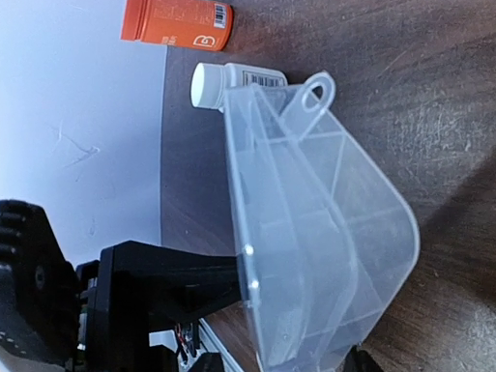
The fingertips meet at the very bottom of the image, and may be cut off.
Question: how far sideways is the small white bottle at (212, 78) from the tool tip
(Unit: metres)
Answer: It comes to 0.042m left.

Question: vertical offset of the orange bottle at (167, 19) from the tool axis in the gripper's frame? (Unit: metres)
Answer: The gripper should go 0.127m up.

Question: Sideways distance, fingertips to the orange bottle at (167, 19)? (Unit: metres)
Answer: About 0.105m left, I think.

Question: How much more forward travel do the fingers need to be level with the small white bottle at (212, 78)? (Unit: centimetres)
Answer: That'd be 13.6cm.

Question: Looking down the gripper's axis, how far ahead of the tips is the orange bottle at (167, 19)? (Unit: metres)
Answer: Around 0.242m forward.

